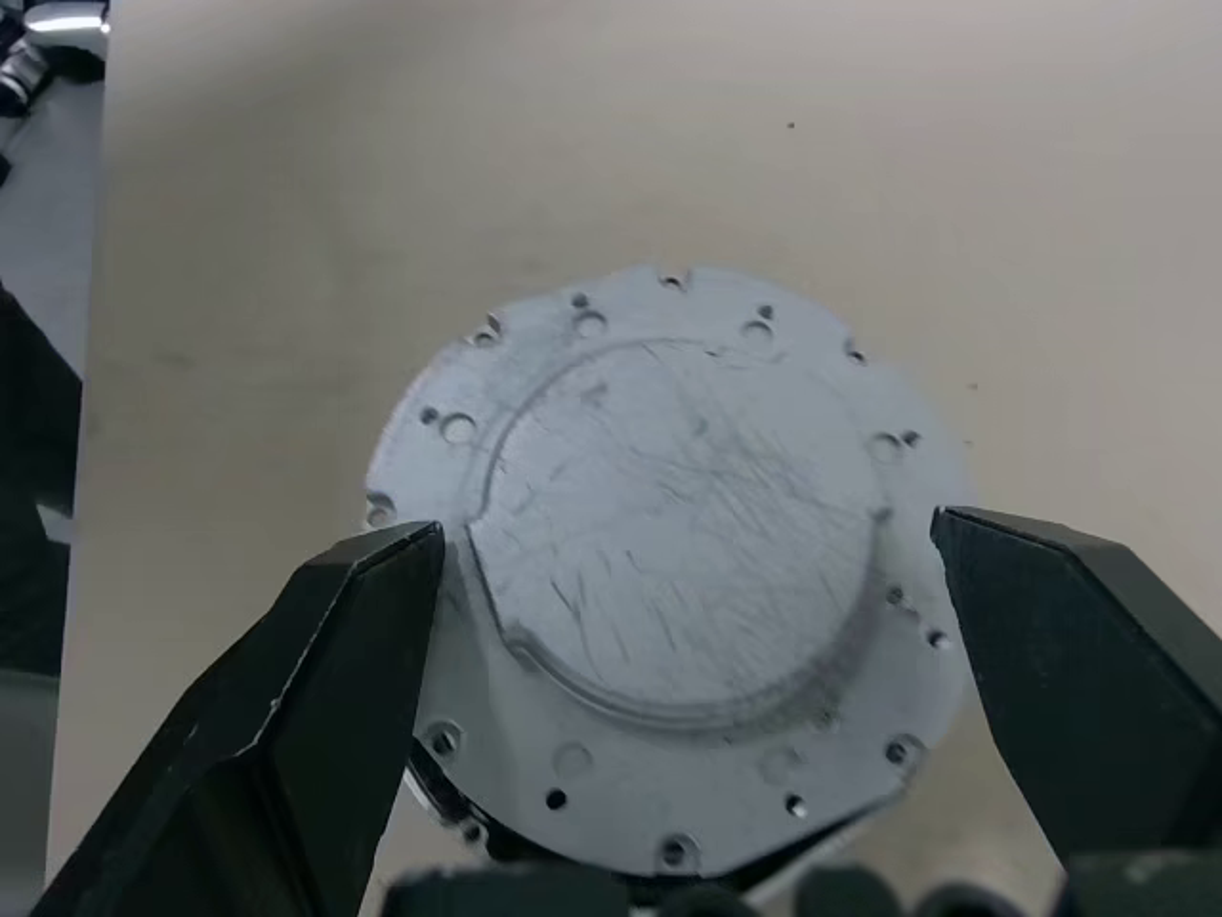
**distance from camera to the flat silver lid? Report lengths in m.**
roughly 0.10 meters

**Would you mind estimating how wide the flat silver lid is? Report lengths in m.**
roughly 0.07 meters

